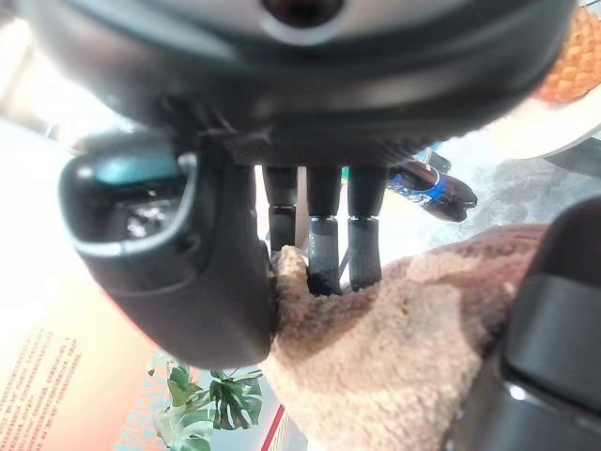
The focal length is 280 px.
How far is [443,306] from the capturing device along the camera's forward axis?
8.8 cm

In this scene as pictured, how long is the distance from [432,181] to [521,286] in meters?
0.37

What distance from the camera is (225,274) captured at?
0.242 ft

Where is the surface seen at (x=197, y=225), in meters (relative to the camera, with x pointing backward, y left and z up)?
(-0.060, 0.021, 0.002)

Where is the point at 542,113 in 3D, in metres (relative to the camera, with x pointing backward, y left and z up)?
(-0.374, -0.323, 0.160)

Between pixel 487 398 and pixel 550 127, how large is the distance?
1.420 ft

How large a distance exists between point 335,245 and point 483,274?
0.07m

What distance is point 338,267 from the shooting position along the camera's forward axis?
0.14 m

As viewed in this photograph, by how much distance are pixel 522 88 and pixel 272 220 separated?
11.1cm

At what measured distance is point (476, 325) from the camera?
0.08 metres

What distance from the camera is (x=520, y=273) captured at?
0.08 meters

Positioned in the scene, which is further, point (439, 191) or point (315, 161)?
point (439, 191)

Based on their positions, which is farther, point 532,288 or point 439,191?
point 439,191

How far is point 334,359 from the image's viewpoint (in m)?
0.10

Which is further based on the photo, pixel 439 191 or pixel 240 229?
pixel 439 191

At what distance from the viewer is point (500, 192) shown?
78.3 cm

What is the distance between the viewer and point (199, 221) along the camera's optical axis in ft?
0.20
